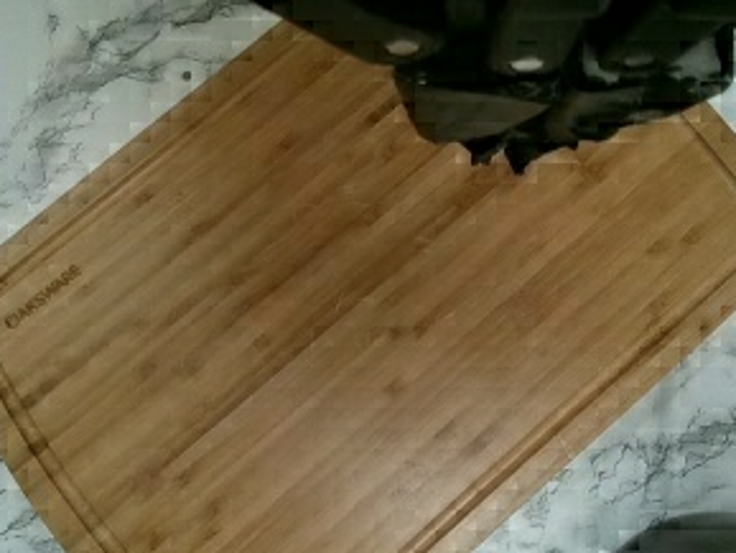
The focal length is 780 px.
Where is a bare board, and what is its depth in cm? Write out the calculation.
Location: (314, 383)
Edge pixels: (194, 93), (528, 498)
Span in the image = sqrt((528 - 194)^2 + (498 - 93)^2) = 525 px
Actual span ≈ 29.6 cm
Depth = focal length * actual span / span in the image = 780 * 29.6 / 525 = 44.0 cm
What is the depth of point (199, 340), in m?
0.432
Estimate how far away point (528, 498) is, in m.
0.413
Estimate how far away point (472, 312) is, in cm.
42.6
